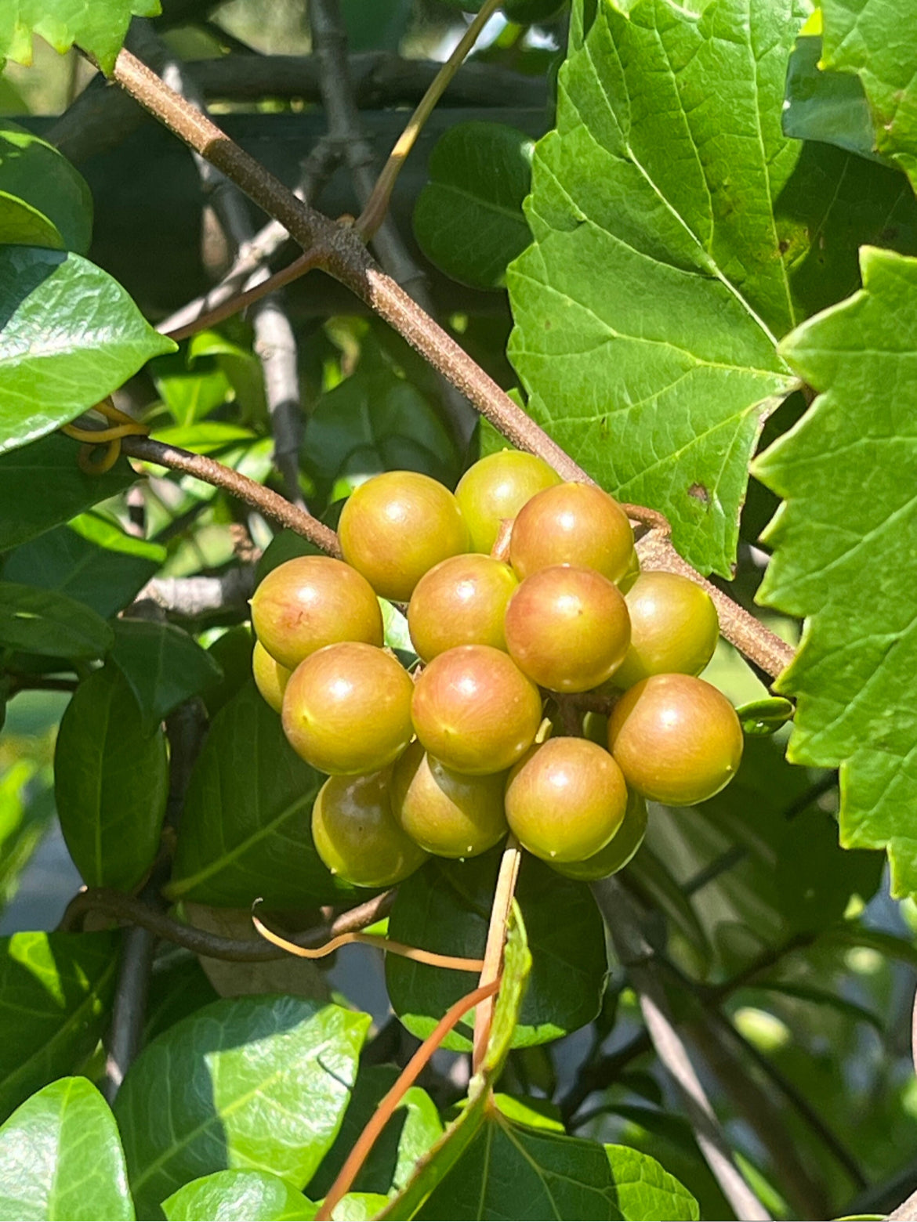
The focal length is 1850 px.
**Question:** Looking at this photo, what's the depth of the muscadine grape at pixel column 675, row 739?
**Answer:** about 28.3 centimeters

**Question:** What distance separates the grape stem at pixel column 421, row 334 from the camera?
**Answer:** about 33.7 centimeters

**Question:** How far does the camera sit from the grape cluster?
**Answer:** about 28.1 centimeters

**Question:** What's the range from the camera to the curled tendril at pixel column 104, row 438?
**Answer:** about 33.4 centimeters

